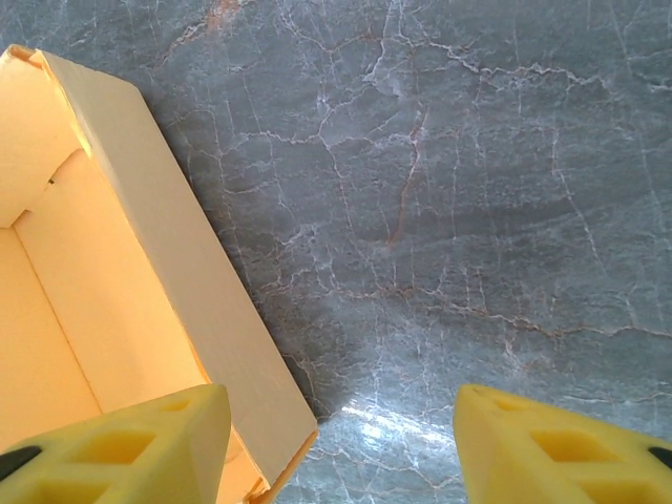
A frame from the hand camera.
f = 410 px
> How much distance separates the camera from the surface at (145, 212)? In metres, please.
0.124 metres
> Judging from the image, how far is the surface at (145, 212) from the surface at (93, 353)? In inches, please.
3.7 inches
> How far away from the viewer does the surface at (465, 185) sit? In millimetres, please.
122 millimetres
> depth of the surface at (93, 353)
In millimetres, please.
180 millimetres
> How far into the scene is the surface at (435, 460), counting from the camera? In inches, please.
5.2 inches
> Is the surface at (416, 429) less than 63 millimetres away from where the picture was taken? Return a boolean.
false
